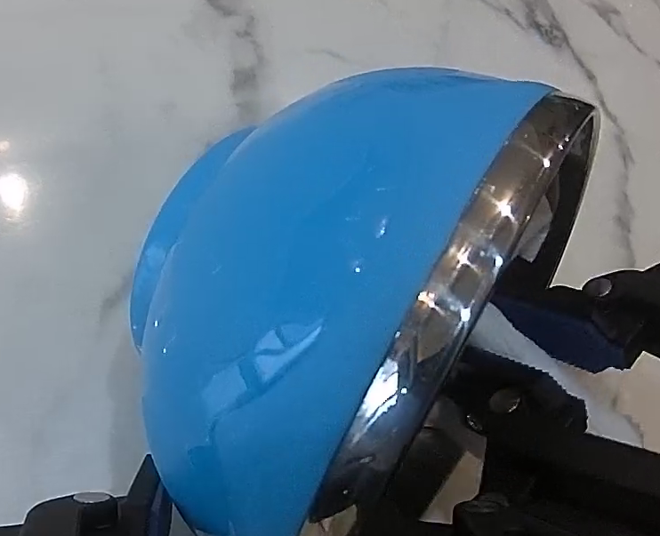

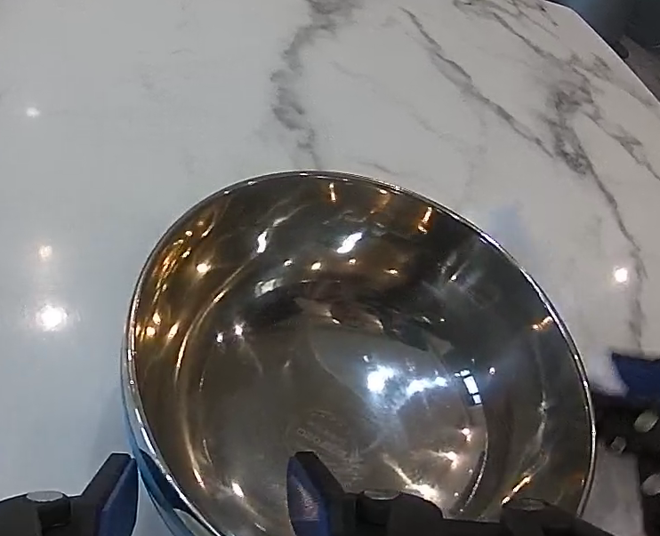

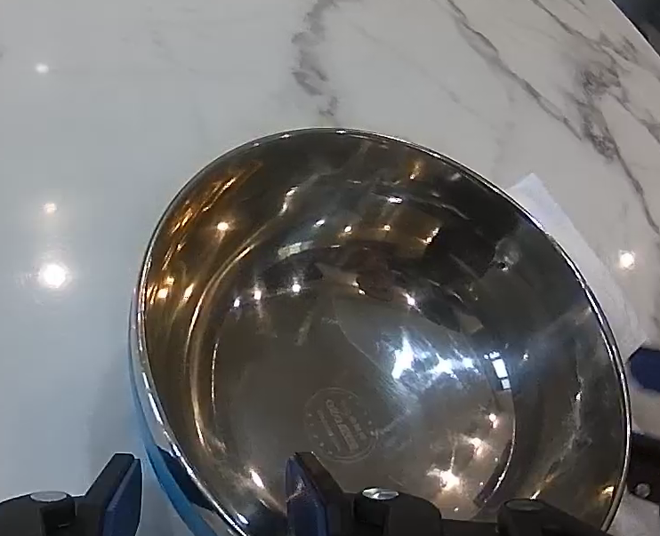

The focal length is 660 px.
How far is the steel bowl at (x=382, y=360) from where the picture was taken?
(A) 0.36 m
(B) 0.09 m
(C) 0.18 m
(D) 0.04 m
(C)
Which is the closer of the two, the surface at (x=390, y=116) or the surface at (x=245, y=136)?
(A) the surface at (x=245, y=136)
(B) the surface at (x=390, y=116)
(A)
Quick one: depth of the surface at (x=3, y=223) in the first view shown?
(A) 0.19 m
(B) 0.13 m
(A)
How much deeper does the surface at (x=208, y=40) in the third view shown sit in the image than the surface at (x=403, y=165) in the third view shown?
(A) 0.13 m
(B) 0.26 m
(A)
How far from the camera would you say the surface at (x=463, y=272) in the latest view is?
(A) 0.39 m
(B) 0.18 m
(B)
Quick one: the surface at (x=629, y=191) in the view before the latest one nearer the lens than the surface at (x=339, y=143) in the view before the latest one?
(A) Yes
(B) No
(B)
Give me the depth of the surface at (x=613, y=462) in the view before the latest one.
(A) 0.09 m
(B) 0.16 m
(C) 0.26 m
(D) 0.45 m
(C)
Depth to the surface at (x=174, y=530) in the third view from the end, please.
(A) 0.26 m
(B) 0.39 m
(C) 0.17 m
(C)
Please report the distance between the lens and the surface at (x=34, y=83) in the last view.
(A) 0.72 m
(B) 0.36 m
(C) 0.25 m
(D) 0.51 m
(C)
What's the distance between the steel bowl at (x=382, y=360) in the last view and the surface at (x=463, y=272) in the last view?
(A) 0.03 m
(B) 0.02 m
(A)
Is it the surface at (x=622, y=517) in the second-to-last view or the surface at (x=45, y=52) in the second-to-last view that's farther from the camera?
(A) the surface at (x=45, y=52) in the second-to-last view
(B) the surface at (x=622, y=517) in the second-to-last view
(A)
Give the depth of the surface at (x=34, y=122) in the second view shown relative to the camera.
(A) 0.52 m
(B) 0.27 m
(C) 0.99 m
(B)
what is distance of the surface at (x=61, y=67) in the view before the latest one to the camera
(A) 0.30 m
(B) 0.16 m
(A)
